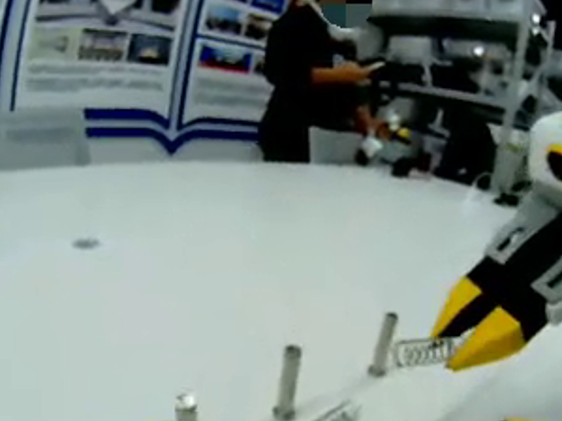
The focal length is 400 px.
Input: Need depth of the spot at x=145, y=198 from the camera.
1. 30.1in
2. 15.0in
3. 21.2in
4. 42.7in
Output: 1
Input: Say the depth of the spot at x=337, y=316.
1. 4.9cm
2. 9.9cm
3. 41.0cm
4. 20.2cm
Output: 3
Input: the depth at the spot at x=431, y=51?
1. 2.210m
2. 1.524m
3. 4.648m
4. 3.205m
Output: 4
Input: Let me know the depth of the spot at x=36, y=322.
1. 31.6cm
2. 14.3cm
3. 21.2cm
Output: 1
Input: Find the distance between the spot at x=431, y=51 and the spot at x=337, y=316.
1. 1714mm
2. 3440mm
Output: 2
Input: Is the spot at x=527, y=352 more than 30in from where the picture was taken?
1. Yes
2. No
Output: 2
